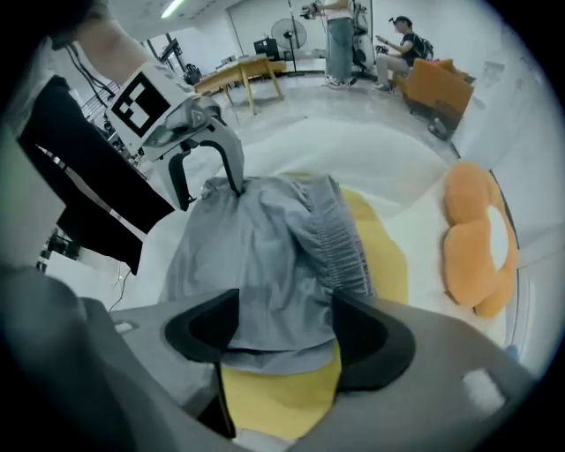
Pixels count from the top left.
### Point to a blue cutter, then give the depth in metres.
There isn't a blue cutter in this view.

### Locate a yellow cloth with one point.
x=380, y=256

